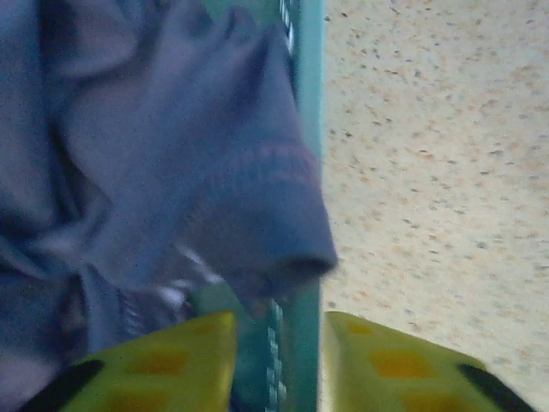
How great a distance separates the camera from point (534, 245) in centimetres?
15.2

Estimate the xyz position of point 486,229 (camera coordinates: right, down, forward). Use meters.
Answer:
(0.098, 0.011, 0.152)

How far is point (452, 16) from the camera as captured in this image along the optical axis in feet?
0.53

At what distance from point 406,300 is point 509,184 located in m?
0.07

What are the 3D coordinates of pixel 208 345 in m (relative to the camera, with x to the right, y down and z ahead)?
(-0.014, 0.030, 0.071)

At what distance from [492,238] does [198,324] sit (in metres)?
0.14

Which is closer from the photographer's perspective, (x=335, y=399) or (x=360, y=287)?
(x=335, y=399)

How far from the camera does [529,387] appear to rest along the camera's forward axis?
146 mm

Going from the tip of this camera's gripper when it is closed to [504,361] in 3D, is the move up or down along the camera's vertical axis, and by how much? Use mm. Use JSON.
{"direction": "down", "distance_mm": 35}

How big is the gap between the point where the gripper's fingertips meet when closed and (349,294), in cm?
6.5

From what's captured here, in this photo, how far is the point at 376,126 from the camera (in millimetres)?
156

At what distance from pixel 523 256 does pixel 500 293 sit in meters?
0.02

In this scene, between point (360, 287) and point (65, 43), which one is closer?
point (65, 43)

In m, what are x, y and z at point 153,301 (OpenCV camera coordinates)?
(-0.043, 0.034, 0.119)

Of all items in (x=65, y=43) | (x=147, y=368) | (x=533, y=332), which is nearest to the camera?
(x=147, y=368)

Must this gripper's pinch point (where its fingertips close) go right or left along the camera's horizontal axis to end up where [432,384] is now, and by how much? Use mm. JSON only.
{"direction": "right", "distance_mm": 26}

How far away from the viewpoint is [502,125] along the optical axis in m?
0.16

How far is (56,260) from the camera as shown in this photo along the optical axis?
108 mm

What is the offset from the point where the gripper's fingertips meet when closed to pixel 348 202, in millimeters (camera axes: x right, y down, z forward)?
(33, -35, 60)

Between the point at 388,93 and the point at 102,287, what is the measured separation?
0.15 metres

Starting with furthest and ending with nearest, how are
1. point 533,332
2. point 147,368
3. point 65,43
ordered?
point 533,332, point 65,43, point 147,368

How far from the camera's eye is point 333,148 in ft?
0.51

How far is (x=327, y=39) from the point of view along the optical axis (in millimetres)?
160

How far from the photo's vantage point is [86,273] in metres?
0.11

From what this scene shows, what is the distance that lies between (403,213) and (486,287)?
0.05 metres

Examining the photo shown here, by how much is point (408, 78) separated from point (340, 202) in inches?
2.69

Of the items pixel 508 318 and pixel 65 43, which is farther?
pixel 508 318
